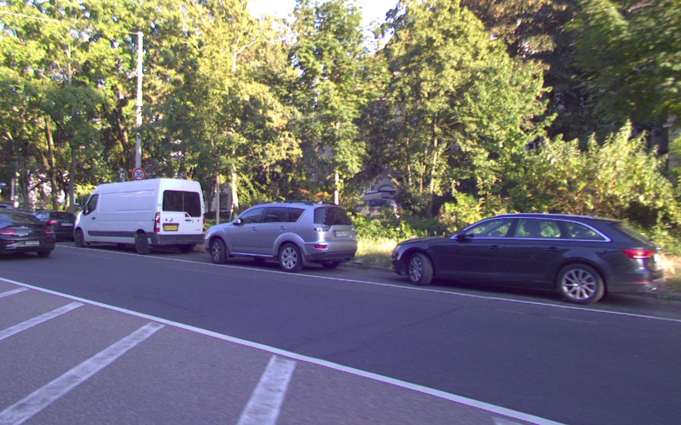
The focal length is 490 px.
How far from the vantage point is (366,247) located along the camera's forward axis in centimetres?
1391

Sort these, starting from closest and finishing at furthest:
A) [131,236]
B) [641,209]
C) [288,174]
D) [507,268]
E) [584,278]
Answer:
[584,278] → [507,268] → [641,209] → [131,236] → [288,174]

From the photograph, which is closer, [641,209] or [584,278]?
[584,278]

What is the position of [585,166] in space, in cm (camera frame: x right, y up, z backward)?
(644, 121, -1393)

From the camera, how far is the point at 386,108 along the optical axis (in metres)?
21.2

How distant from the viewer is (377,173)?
23.3 meters

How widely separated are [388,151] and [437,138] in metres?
2.74

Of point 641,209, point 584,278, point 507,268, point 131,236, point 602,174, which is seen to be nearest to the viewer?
point 584,278

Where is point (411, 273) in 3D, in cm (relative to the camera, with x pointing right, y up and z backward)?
(140, -120, -1030)

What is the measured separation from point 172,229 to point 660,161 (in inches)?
545

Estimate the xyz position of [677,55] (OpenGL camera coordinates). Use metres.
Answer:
(5.73, 2.63, -9.14)

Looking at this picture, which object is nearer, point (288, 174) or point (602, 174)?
point (602, 174)

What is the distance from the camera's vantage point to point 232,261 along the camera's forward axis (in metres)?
13.0

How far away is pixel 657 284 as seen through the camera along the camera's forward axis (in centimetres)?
798

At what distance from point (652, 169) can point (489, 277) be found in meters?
7.60

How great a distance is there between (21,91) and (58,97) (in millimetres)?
3684

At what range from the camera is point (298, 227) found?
11.7 m

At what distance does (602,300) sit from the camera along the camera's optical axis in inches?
330

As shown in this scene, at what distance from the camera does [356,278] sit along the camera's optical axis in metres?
11.5

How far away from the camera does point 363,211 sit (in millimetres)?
22363

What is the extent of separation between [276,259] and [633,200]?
9036mm

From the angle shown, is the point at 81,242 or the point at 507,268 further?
the point at 81,242

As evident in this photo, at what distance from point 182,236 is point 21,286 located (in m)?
6.57
